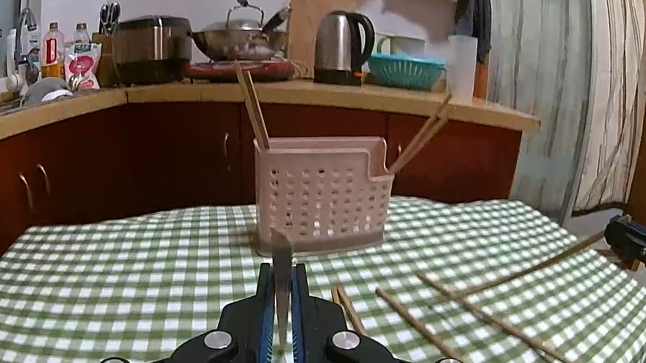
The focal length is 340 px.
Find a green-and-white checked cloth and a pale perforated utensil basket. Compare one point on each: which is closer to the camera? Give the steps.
Green-and-white checked cloth: at (74, 296), depth ≈ 33.0 cm
Pale perforated utensil basket: at (321, 190), depth ≈ 41.6 cm
Comparison: 33.0 < 41.6
Closer: green-and-white checked cloth
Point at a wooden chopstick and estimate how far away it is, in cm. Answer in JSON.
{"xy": [457, 298], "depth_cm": 35.0}
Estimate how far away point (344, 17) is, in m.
0.89
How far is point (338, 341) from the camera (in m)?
0.07
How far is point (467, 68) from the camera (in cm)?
95.1
